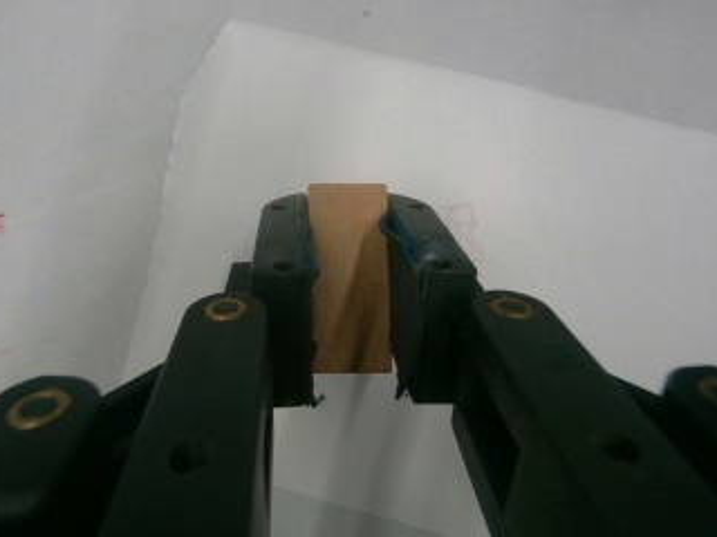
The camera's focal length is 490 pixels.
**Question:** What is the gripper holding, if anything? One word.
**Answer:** Block

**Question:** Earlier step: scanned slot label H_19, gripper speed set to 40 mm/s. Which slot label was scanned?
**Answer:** The scanned slot label was H_19.

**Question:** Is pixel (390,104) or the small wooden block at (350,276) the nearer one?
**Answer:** small wooden block at (350,276)

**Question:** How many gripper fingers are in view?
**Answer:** Two fingers

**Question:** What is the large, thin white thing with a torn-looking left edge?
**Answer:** It is a sheet of white paper.

